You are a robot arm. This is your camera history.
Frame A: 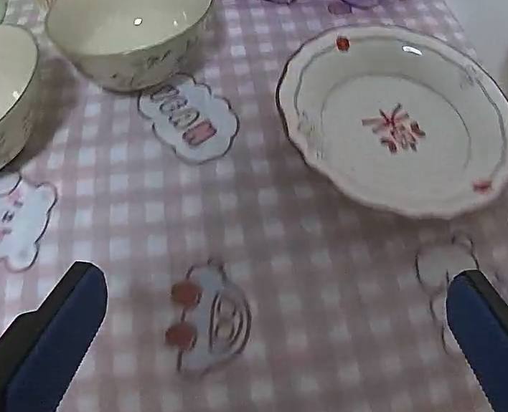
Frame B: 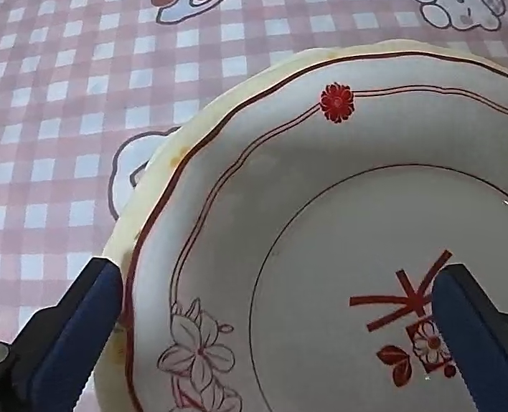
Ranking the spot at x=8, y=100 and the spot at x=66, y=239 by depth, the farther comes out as the spot at x=8, y=100.
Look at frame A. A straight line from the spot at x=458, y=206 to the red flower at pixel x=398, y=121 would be 9.3 centimeters long.
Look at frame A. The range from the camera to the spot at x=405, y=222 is 27.7 centimeters.
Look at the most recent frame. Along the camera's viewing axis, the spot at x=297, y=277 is 14.3 centimeters out.
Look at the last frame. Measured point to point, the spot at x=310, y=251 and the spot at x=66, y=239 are 10.8 centimeters apart.
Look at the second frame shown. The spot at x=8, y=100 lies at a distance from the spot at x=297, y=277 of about 18.7 centimeters.
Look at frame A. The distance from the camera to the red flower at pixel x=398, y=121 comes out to 31.4 centimeters.
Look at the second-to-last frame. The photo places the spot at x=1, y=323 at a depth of 23.8 centimeters.
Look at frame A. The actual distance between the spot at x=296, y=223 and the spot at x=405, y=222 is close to 7.1 centimeters.
